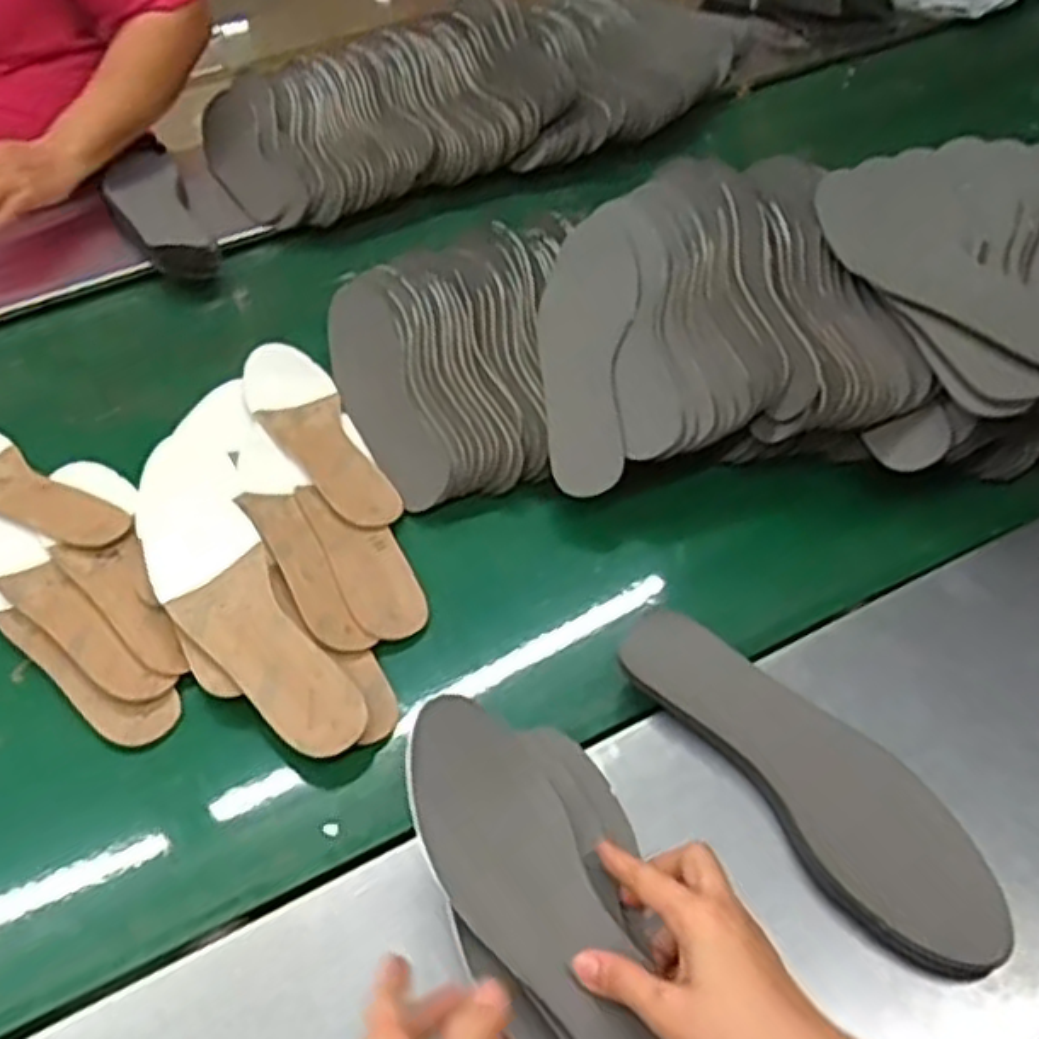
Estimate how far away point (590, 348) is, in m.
0.800
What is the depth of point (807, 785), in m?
0.565
